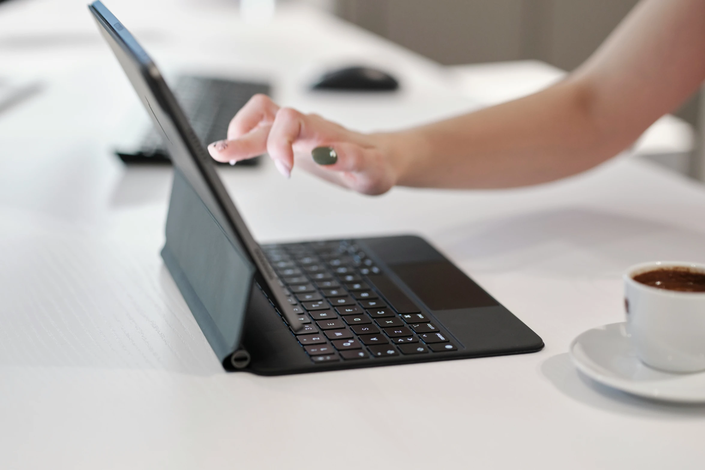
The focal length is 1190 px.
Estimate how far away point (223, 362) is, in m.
0.687
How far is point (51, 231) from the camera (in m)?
0.901
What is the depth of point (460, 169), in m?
0.885
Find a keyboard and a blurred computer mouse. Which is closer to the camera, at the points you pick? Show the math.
Keyboard: pixel (352, 305), depth ≈ 75.4 cm
Blurred computer mouse: pixel (357, 80), depth ≈ 140.5 cm
Compare the depths: 75.4 < 140.5
Closer to the camera: keyboard
